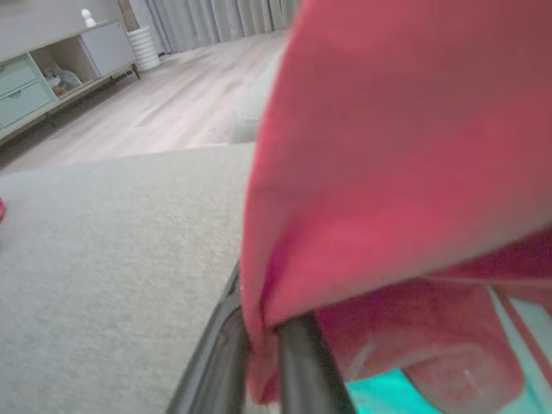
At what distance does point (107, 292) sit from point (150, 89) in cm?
247.7

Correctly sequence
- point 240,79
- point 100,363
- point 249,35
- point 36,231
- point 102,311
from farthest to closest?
point 249,35
point 240,79
point 36,231
point 102,311
point 100,363

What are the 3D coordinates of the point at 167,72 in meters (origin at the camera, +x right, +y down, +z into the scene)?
(-0.997, -1.237, 2.641)

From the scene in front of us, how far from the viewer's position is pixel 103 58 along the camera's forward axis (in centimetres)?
225.4

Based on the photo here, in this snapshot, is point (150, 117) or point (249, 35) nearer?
point (150, 117)

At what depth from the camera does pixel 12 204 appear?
27.4 cm

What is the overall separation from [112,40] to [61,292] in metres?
2.875

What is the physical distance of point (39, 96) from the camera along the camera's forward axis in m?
1.789

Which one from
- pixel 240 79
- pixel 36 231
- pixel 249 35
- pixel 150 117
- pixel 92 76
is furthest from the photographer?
pixel 249 35

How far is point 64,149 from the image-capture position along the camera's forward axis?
5.174 feet

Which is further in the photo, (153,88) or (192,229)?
(153,88)

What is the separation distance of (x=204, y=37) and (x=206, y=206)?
3.747m

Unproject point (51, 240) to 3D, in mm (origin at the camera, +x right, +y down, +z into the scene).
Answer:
(-171, 25, 203)

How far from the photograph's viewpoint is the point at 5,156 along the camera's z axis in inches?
68.84

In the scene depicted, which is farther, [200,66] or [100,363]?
[200,66]

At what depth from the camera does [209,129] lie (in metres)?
1.363

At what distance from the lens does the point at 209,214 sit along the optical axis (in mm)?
189

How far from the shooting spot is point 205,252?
0.519 ft

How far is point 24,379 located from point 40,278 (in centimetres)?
7.3

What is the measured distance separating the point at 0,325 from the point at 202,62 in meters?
2.904

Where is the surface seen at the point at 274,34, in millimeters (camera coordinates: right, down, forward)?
(-18, -1714, 2953)

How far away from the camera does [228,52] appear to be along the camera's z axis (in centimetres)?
277.1

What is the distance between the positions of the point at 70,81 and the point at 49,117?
320mm
